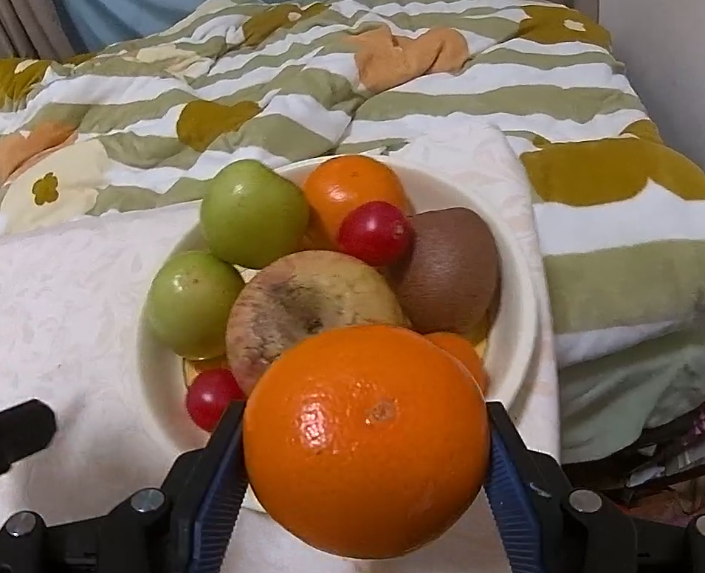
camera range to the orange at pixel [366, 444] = 8.5 cm.
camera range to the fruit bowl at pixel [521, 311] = 18.7 cm.
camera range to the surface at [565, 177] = 41.9 cm.
